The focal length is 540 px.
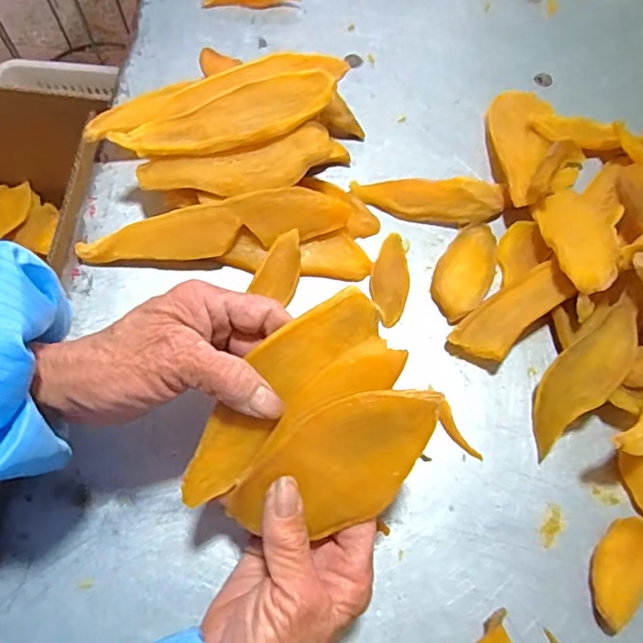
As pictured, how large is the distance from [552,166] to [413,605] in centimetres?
32.0

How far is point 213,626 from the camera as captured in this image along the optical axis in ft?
0.882

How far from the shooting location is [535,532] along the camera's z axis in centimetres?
34.1

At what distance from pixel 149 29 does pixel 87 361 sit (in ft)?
1.183

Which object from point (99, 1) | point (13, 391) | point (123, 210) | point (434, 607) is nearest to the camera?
point (13, 391)

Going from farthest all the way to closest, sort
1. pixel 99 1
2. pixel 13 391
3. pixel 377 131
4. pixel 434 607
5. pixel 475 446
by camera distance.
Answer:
pixel 99 1
pixel 377 131
pixel 475 446
pixel 434 607
pixel 13 391

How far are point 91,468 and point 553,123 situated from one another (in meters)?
0.431

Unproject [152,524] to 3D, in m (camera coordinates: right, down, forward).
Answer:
(-0.104, 0.124, 0.331)

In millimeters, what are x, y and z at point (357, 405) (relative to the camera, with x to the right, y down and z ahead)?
(18, 41, 266)

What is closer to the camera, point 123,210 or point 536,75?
point 123,210

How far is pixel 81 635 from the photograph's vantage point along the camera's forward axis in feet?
1.025

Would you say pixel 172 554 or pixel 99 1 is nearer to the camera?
pixel 172 554

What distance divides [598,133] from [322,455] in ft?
1.191

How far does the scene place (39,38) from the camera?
145.4 centimetres

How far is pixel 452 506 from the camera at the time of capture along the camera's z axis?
13.58 inches

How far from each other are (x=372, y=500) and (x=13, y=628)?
8.67 inches

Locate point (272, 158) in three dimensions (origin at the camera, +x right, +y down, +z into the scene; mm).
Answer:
(-35, -116, 385)

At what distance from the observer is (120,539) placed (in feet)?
1.075

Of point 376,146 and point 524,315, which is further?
point 376,146

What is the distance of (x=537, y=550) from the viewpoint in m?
0.337

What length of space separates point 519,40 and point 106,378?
0.478 m

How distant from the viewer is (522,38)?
0.506 meters

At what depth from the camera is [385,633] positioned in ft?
1.040
